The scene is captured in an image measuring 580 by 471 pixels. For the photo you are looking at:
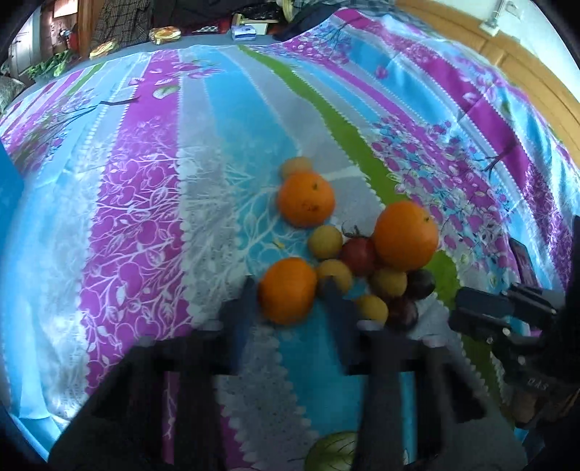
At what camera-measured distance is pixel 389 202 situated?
0.656 feet

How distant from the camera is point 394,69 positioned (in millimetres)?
400

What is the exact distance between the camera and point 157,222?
13.7 cm

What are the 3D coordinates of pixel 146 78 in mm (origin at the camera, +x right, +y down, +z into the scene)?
(-252, -275, 271)

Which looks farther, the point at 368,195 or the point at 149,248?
the point at 368,195

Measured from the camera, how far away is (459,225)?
0.21 meters

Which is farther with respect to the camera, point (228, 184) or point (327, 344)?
point (228, 184)

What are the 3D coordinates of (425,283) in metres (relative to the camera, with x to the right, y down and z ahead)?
(0.103, 0.039, 0.138)

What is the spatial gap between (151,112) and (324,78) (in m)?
0.35

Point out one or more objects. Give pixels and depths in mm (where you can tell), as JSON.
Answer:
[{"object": "wooden headboard", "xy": [471, 44]}, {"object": "patterned bedsheet", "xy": [145, 225], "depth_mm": 133}, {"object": "red tomato", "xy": [359, 254], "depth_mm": 136}]

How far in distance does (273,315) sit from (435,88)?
569 mm

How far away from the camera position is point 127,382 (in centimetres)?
4.5

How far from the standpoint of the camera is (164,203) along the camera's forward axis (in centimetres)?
14.8

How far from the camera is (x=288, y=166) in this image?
7.03 inches

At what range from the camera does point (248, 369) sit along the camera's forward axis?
0.331 ft

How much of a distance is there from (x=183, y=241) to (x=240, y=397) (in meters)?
0.10

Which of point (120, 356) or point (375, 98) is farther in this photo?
point (375, 98)

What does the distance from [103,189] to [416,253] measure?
23.7 cm
